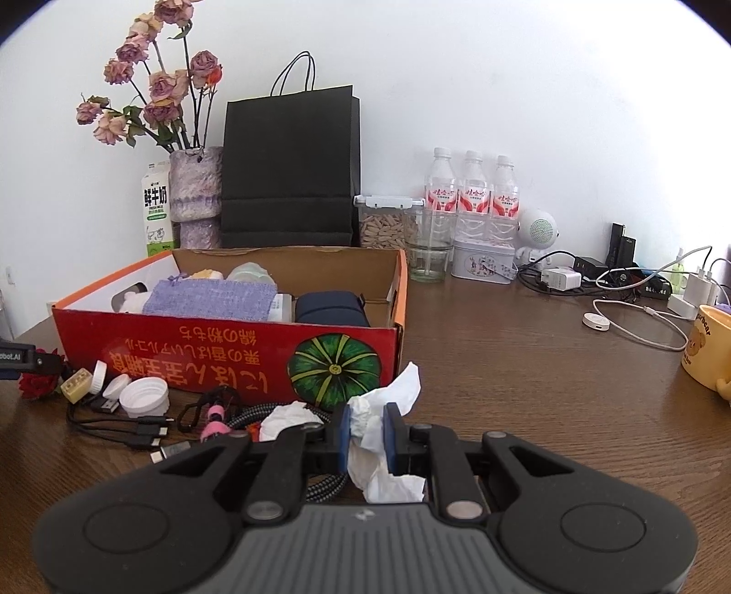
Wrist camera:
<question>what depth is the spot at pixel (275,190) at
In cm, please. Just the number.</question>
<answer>56.0</answer>
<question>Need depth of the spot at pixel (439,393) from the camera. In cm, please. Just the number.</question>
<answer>26.2</answer>
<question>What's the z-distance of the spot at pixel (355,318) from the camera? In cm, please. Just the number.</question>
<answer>31.1</answer>
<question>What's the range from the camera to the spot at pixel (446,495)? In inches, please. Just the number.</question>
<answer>2.4</answer>
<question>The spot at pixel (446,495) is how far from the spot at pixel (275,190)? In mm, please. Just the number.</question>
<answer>602</answer>
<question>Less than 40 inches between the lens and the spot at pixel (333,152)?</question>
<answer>Yes.</answer>
